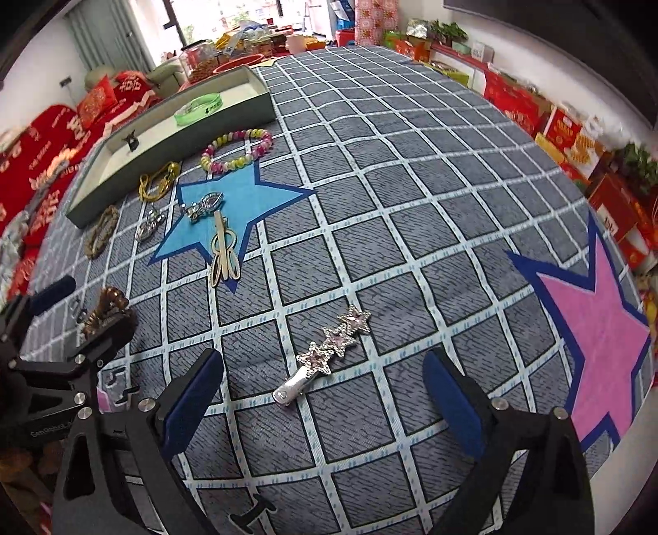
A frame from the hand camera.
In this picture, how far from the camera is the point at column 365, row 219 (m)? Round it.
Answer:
0.16 m
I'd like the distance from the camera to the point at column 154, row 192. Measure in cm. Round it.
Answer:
21 cm
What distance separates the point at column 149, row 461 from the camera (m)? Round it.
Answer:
0.04 m
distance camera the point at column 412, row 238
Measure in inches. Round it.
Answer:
6 in
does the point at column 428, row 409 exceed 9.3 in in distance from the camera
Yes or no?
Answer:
no
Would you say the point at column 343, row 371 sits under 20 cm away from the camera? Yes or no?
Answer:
yes
